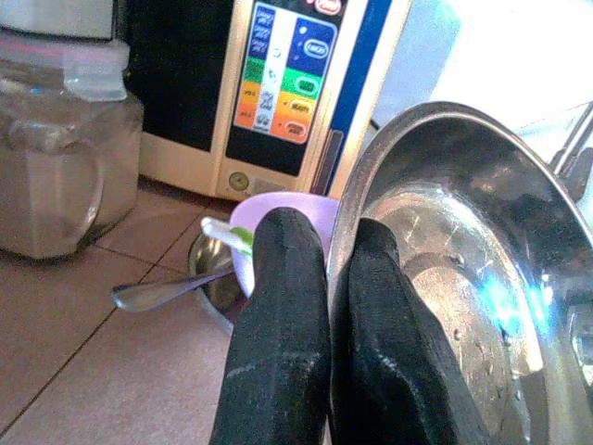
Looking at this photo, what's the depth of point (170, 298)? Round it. The depth of point (170, 298) is 8 inches.
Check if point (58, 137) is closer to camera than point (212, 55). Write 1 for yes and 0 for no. 1
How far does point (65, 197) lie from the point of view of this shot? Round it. As far as I can tell, point (65, 197) is 9 inches from the camera.
